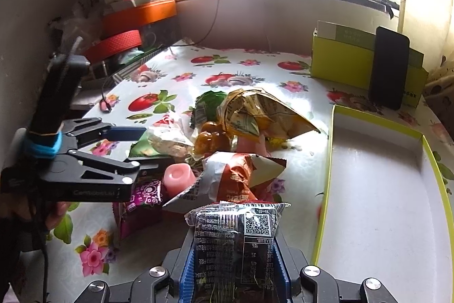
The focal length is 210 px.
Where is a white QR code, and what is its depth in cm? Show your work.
Location: (256, 224)
Opposite edges: (244, 224), (270, 225)
Apparent size = sqrt((270 - 244)**2 + (225 - 224)**2) = 26 px
True size ~ 1.3 cm
Distance = focal length * true size / apparent size = 210 * 1.3 / 26 = 10.5 cm
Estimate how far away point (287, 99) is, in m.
0.33
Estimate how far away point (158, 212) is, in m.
0.18
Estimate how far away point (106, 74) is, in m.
0.50
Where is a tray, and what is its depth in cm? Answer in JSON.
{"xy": [386, 221], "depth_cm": 16.6}
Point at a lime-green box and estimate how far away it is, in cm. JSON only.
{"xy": [343, 52], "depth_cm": 32.3}
